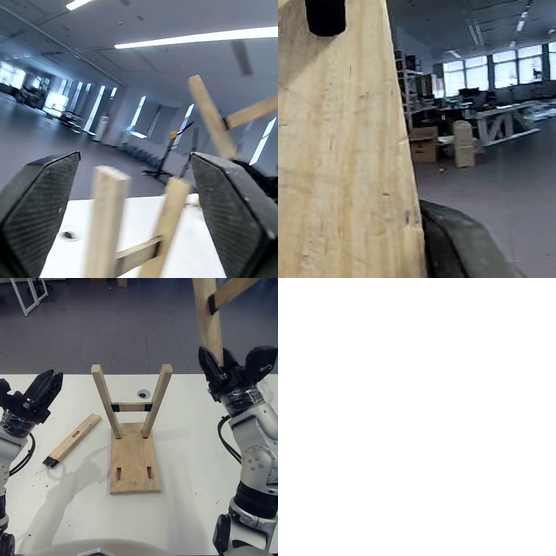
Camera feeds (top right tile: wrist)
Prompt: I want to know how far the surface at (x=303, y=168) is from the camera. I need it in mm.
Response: 82

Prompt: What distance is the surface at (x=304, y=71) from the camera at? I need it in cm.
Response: 9.6

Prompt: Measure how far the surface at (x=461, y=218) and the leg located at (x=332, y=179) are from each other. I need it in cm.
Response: 3.0

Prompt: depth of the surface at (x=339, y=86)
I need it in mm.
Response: 95

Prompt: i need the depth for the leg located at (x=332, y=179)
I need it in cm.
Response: 8.1

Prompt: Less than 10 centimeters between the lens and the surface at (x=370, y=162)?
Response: yes

